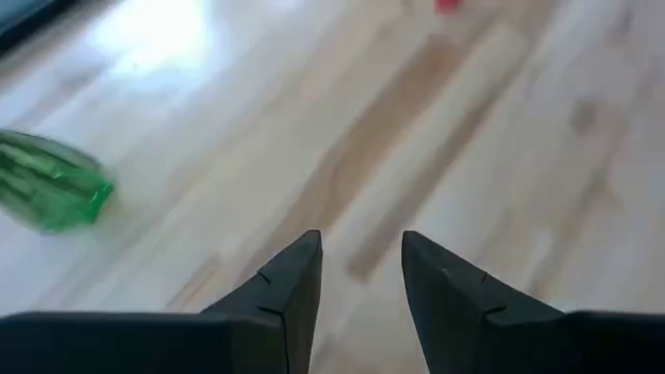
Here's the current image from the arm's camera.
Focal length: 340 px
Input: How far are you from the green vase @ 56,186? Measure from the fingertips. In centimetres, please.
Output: 26 centimeters
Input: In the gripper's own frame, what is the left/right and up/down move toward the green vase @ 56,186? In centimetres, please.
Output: 22 centimeters left and 3 centimeters down
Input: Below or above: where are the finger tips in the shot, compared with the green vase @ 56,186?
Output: below
